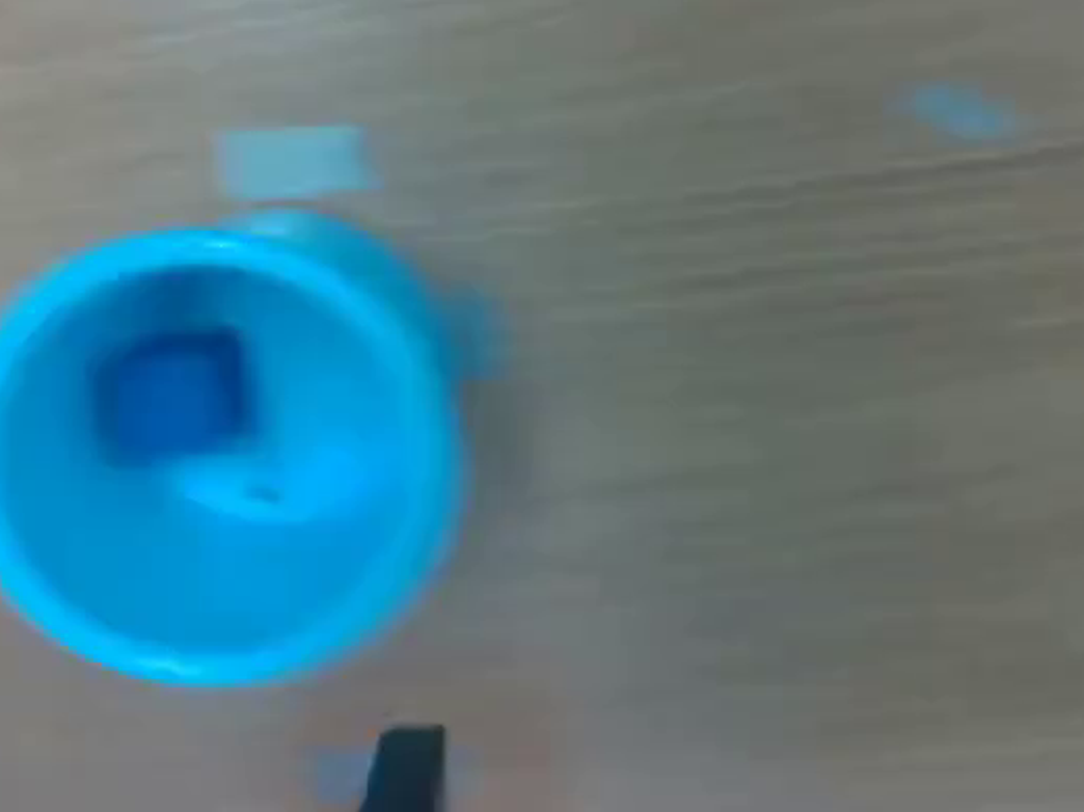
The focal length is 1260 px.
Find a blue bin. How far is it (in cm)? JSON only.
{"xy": [206, 447], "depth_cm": 32.1}
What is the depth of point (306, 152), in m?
0.32
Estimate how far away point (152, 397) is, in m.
0.31
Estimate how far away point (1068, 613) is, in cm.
34.8
